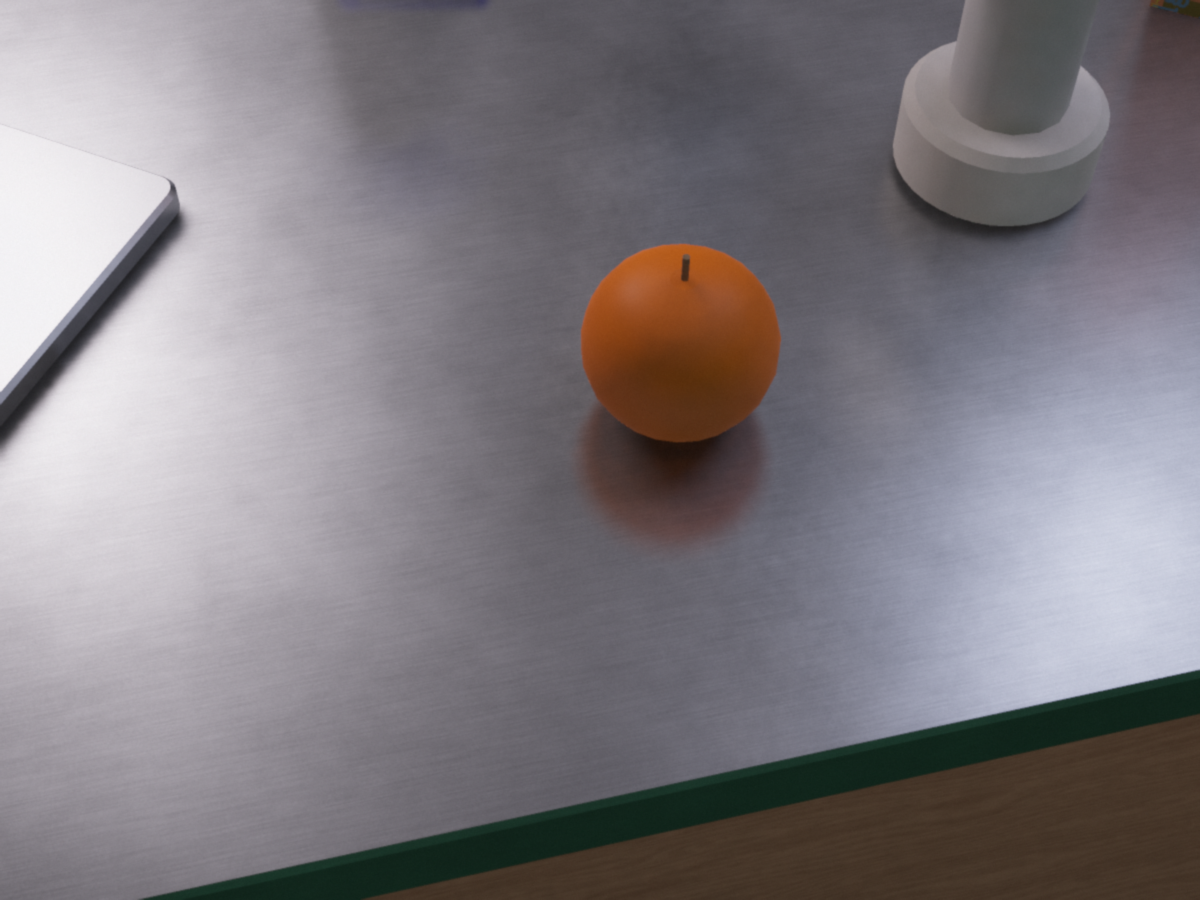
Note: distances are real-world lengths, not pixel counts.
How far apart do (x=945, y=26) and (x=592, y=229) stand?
7.67 inches

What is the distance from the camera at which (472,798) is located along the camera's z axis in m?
0.518

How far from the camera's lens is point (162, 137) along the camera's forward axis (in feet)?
2.285

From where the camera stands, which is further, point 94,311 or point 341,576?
point 94,311

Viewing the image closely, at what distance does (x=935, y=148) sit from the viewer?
0.652 m

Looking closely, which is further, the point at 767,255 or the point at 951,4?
the point at 951,4

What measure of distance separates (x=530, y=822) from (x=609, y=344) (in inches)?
6.10

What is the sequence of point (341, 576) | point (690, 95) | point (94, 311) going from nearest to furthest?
point (341, 576) < point (94, 311) < point (690, 95)

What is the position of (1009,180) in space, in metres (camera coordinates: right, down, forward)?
(0.152, -0.100, 0.646)

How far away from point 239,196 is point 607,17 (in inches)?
7.14

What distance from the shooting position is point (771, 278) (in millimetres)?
652

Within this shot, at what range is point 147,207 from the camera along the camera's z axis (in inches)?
25.77

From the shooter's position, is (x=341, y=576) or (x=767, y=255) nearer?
(x=341, y=576)

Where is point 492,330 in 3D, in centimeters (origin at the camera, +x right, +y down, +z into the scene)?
(-3.9, -4.3, 63.4)

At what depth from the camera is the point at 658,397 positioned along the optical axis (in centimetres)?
56.4

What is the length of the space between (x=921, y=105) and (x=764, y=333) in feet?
0.479

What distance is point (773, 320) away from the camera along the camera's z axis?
57.7 centimetres

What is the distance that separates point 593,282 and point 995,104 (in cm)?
16.2

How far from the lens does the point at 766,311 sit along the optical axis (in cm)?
57.3

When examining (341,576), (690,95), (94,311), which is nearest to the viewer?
(341,576)

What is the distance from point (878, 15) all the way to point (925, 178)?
0.117 metres

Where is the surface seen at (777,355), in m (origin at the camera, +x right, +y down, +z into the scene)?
(0.059, -0.031, 0.579)

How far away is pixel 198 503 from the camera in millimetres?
585
